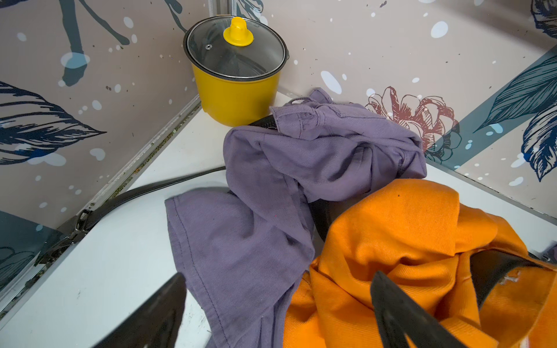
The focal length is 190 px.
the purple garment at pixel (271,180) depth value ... 29.0 cm
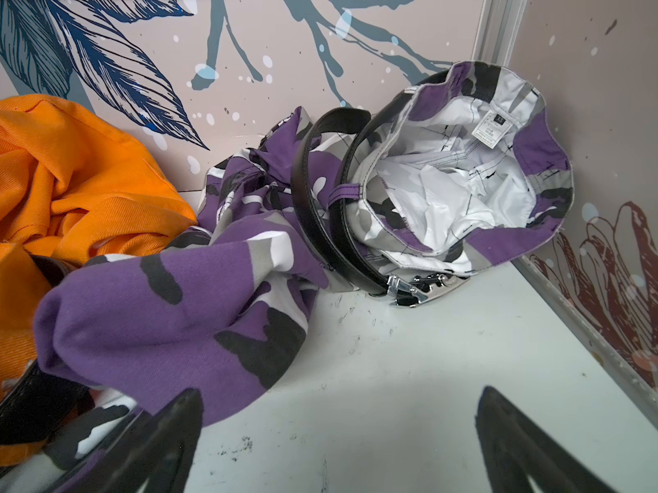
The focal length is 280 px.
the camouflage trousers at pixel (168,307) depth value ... 14.3 cm
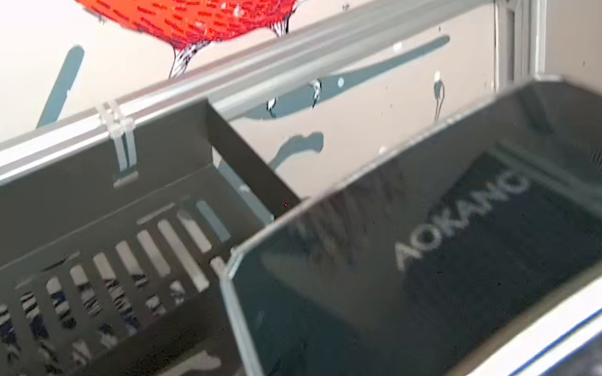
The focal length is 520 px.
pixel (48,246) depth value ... 33.1 cm
